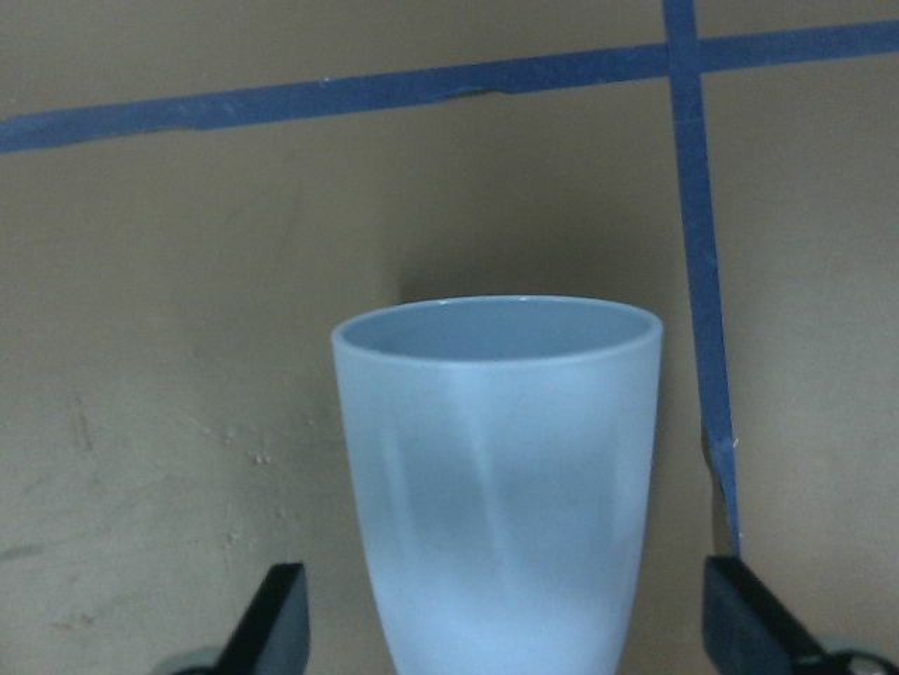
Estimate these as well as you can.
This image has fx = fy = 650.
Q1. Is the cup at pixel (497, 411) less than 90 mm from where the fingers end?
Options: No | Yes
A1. Yes

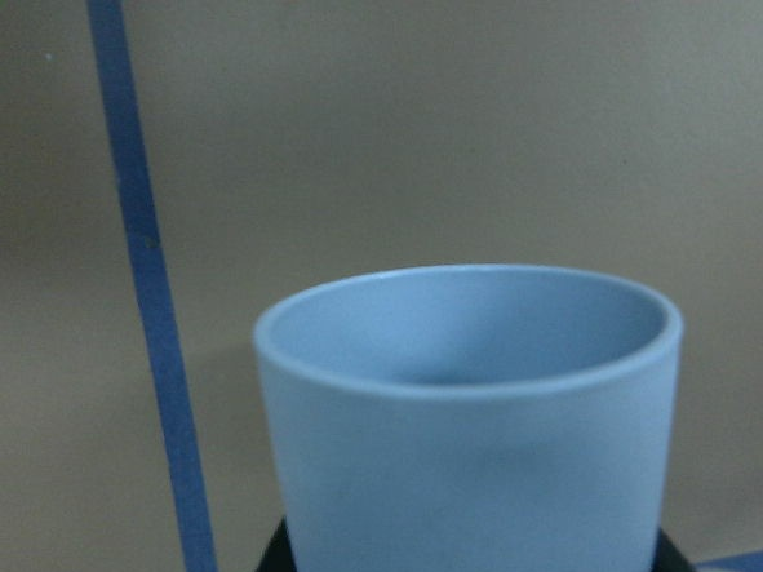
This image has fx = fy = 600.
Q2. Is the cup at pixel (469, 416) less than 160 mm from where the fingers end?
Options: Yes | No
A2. Yes

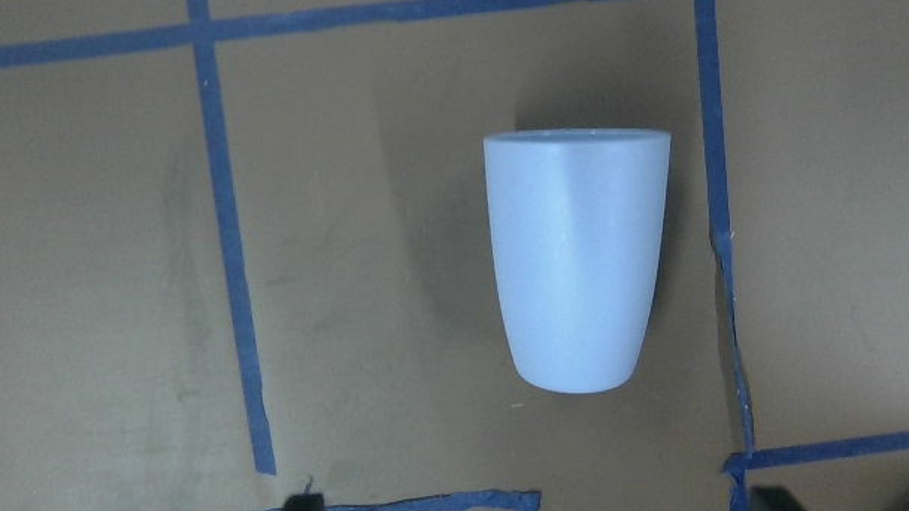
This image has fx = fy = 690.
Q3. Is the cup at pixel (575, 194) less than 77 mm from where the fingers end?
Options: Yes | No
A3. No

